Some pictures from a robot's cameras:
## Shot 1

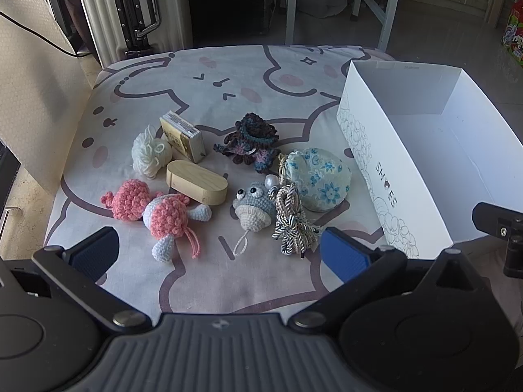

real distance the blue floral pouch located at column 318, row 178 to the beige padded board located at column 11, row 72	490 millimeters
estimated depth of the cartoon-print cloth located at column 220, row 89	575 millimeters
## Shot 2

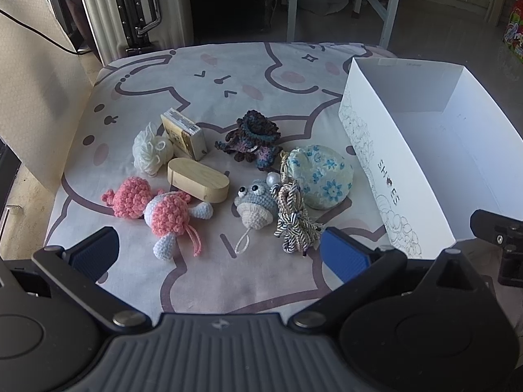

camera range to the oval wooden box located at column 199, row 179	394 millimeters
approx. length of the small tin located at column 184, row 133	90 millimeters
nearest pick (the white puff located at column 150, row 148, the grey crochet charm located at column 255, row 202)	the grey crochet charm
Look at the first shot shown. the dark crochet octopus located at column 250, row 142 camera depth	405 millimeters
